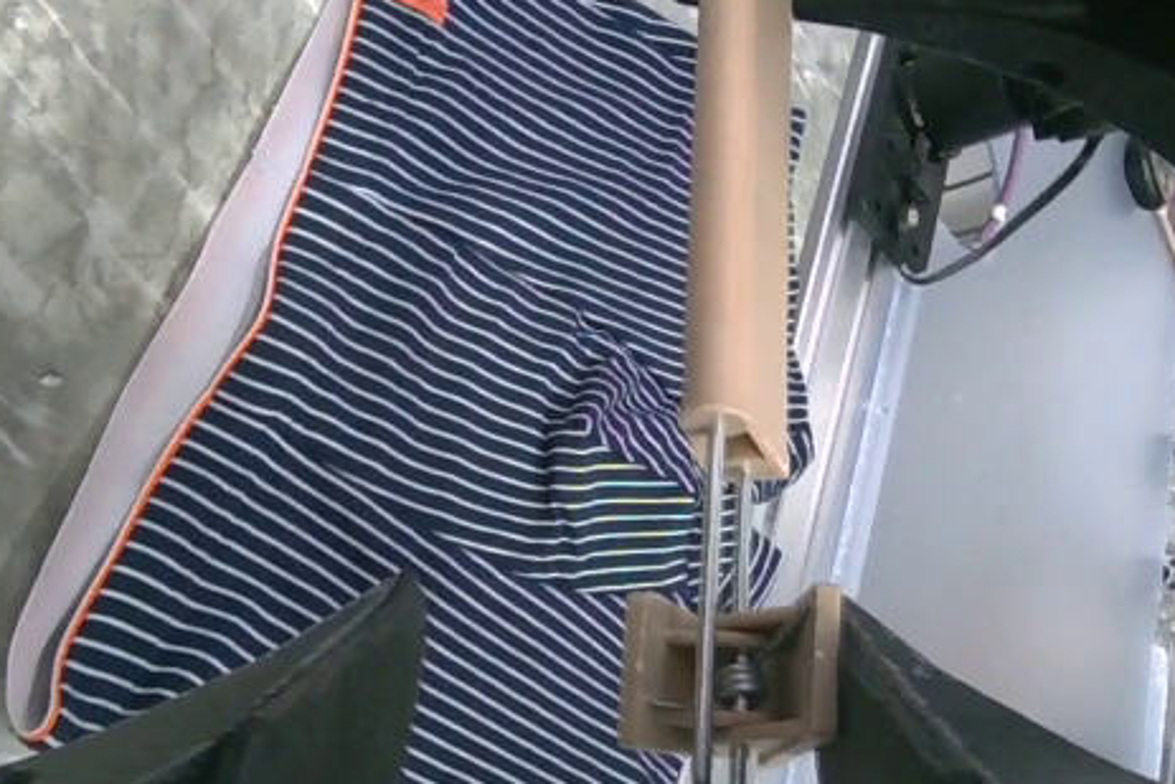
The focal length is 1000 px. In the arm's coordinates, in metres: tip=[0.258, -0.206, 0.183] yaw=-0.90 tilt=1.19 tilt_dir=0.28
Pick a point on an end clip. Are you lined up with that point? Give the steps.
End clip: at (732, 678)
Spot straight below the gripper: (614, 608)
Offset right in the image ≈ 0.002 m
Offset up in the image ≈ -0.009 m
Image right, in the arm's axes = (cos(yaw), sin(yaw)) = (cos(-0.90), sin(-0.90)) = (0.622, -0.783)
Image up, in the arm's axes = (-sin(yaw), cos(yaw)) = (0.783, 0.622)
Move = offset right × image right + offset up × image up = 0.002 × (0.622, -0.783) + (-0.009) × (0.783, 0.622) = (-0.006, -0.007) m
New position = tip + move = (0.258, -0.206) + (-0.006, -0.007) = (0.252, -0.213) m
Distance to move = √((-0.006)² + (-0.007)²) = 0.009 m
Lined up (within 0.02 m)? 0.009 < 0.02, so yes
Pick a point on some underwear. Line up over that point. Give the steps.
Underwear: at (432, 333)
Spot straight below the gripper: (614, 608)
Offset right in the image ≈ 0.067 m, ignoring height (the point only appears left of the landing spot because of the viewpoint)
Offset up in the image ≈ 0.095 m
Image right, in the arm's axes = (cos(yaw), sin(yaw)) = (cos(-0.90), sin(-0.90)) = (0.622, -0.783)
Image up, in the arm's axes = (-sin(yaw), cos(yaw)) = (0.783, 0.622)
Move = offset right × image right + offset up × image up = 0.067 × (0.622, -0.783) + 0.095 × (0.783, 0.622) = (0.116, 0.007) m
New position = tip + move = (0.258, -0.206) + (0.116, 0.007) = (0.374, -0.199) m
Distance to move = √(0.116² + 0.007²) = 0.116 m
Lined up already (within 0.02 m)? 0.116 ≥ 0.02, so no
